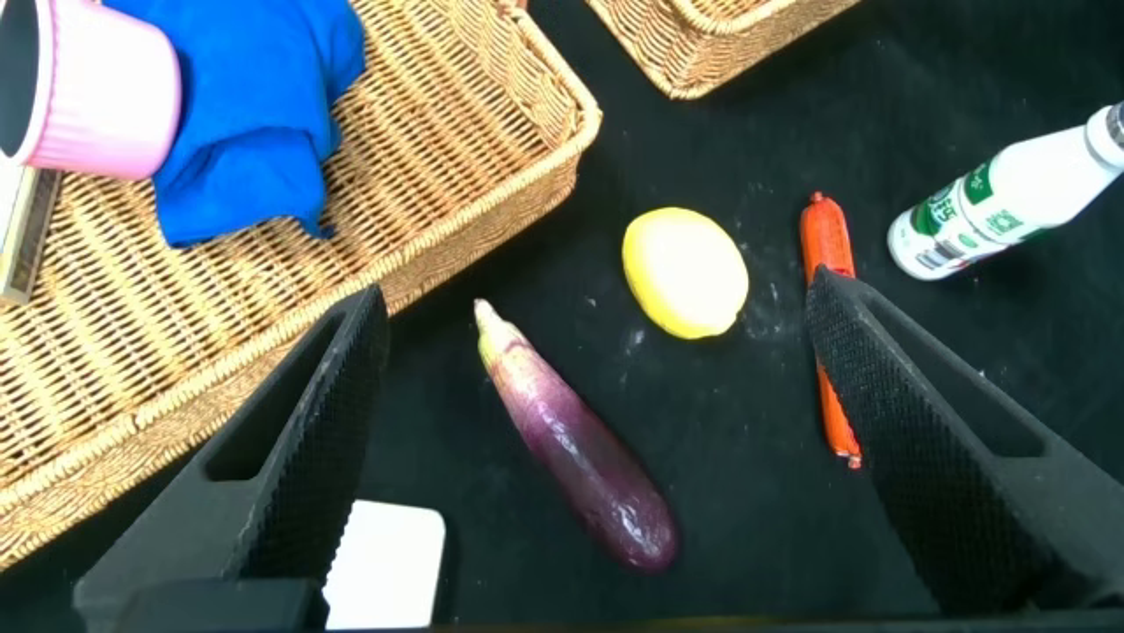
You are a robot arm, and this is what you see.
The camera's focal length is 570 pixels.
**Question:** Does the eggplant measure less than 4.9 centimetres from side to side? Write 1 for yes and 0 for no.
**Answer:** 1

**Question:** How big is the eggplant along its longest side? [centimetres] A rough figure will do. Say it as you would aloud.
**Answer:** seventeen centimetres

**Question:** Say the depth of the eggplant. [centimetres] A rough figure will do. Say it as you would aloud.
**Answer:** twenty-eight centimetres

